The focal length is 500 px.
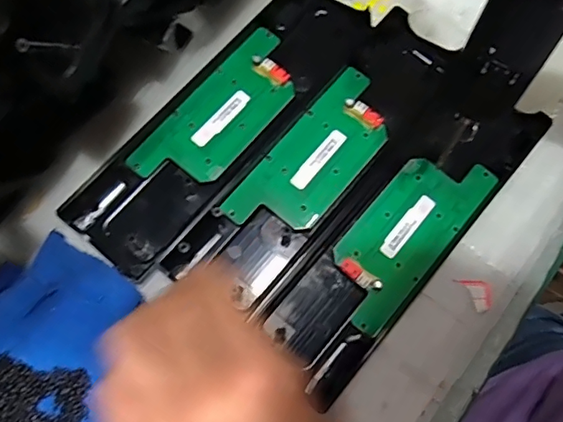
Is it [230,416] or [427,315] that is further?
[427,315]

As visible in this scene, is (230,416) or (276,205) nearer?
(230,416)

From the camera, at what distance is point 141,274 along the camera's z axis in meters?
0.316

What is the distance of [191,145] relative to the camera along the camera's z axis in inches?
13.31

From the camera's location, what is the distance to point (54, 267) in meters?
0.315

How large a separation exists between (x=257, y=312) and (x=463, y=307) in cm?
13.3

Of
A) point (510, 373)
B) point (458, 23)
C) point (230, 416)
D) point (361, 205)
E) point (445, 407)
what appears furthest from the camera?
point (510, 373)

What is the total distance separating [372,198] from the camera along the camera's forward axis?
1.121 ft

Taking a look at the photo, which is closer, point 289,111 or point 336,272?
point 336,272

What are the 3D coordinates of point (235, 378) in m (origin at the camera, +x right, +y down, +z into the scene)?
(-0.018, 0.065, 0.189)

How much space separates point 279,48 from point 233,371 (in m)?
0.252

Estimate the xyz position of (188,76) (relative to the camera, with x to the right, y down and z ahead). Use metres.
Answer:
(-0.067, -0.097, 0.367)

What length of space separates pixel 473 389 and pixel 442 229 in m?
0.103

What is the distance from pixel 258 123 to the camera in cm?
34.7

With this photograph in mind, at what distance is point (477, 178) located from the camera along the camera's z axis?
0.334 m

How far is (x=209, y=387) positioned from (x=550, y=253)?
0.260 metres

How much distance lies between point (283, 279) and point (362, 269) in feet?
0.168

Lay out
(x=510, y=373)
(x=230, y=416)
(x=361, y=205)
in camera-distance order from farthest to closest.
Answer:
(x=510, y=373)
(x=361, y=205)
(x=230, y=416)

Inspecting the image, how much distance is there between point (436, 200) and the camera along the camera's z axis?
0.329 meters

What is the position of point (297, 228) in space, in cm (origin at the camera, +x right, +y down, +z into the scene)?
(1.1, 1.2, 32.9)

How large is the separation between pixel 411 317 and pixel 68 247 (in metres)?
0.224

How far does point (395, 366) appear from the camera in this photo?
0.308m

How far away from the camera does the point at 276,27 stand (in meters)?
0.375
